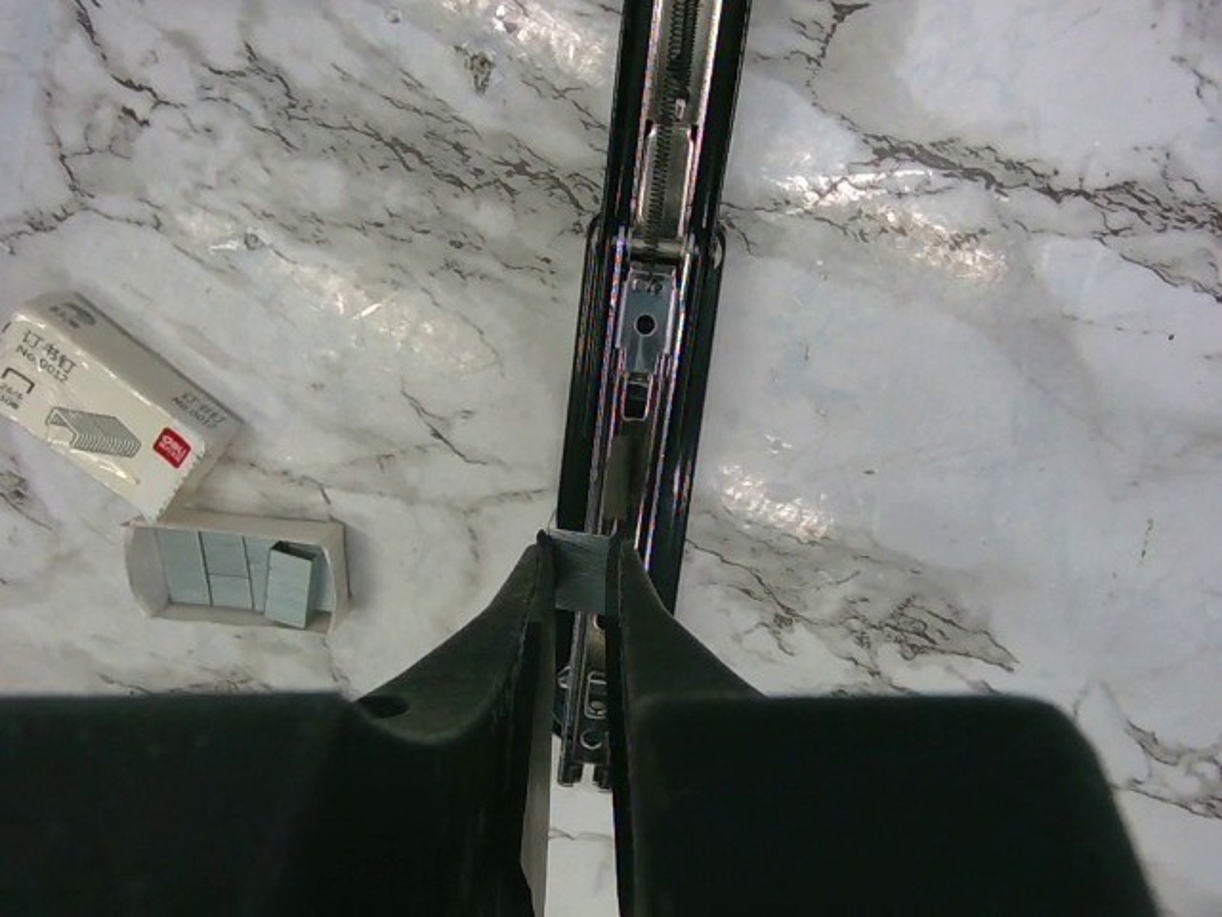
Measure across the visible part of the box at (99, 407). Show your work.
Physical size ≈ 3.3 cm
Edge pixels: (65, 453), (145, 348)
Apparent size = √((145 − 65)² + (453 − 348)²) = 132 px
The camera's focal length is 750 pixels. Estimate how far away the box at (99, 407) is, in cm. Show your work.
Depth = focal length × physical size ÷ apparent size = 750 × 3.3 ÷ 132 = 18.8 cm
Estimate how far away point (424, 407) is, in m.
0.20
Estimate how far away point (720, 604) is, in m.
0.21
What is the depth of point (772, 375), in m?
0.19
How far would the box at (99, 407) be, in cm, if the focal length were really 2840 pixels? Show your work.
Depth = focal length × physical size ÷ apparent size = 2840 × 3.3 ÷ 132 = 71.0 cm
